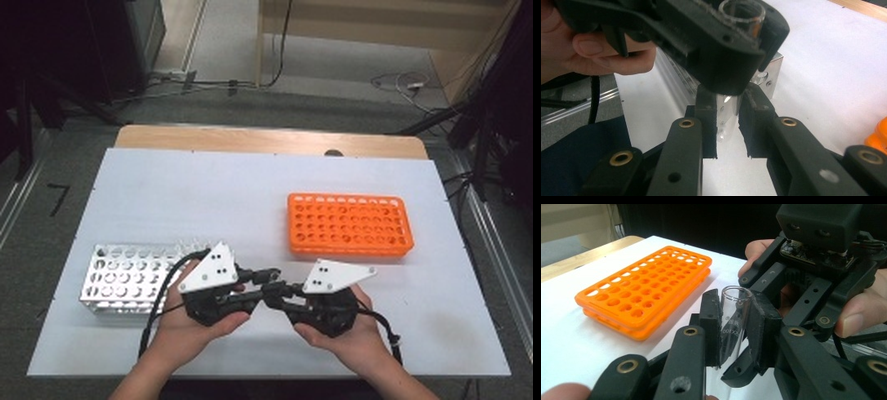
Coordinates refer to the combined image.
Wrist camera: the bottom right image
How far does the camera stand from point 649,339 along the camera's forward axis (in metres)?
0.272

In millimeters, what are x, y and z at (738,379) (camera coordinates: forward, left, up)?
(101, -14, -44)

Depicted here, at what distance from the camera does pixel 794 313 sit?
0.354ft

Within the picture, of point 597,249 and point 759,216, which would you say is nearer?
point 597,249

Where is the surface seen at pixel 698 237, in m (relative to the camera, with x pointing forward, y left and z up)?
(1.217, 0.102, 0.441)

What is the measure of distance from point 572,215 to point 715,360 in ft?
5.919

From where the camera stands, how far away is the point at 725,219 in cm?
106.1

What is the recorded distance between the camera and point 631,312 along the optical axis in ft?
0.808

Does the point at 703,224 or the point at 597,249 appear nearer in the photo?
the point at 597,249

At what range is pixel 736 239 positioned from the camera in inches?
42.93

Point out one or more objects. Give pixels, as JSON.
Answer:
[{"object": "glass tube", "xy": [733, 320]}]

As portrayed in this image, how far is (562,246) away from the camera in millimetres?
1867

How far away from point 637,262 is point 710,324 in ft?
1.066

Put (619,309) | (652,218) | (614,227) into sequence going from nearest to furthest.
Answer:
1. (619,309)
2. (652,218)
3. (614,227)

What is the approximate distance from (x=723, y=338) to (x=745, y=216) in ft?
3.444

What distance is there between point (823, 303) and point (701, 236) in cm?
119.0

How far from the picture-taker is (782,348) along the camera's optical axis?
0.230 feet

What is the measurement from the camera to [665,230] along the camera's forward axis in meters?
1.328
